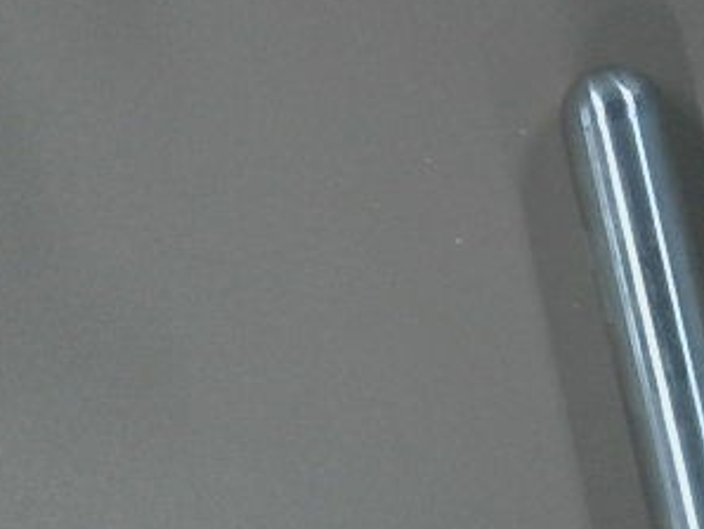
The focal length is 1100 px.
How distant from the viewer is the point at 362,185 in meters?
0.265

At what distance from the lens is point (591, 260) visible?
0.833ft

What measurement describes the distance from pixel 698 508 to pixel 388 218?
100 millimetres

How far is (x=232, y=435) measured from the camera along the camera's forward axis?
0.896 ft

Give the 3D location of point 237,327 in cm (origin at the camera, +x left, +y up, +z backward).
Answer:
(2.7, -1.5, -27.0)

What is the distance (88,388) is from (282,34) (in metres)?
0.097

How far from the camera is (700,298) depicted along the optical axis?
24.8 centimetres

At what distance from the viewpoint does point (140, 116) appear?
0.267m

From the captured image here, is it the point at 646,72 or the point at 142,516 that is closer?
the point at 646,72

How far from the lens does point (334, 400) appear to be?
27.0 centimetres

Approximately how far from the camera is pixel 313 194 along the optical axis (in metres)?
0.266

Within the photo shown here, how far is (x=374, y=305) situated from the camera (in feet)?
0.877

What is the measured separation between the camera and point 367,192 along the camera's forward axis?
10.42 inches

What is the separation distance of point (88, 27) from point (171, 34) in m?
0.019

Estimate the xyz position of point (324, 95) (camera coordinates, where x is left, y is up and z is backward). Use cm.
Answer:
(0.6, 4.0, -26.3)

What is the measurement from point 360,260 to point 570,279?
51mm

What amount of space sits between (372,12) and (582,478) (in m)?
0.124

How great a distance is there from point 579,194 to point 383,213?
4.7cm

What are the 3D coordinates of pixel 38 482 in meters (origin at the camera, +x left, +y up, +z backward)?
(0.074, -0.052, -0.278)
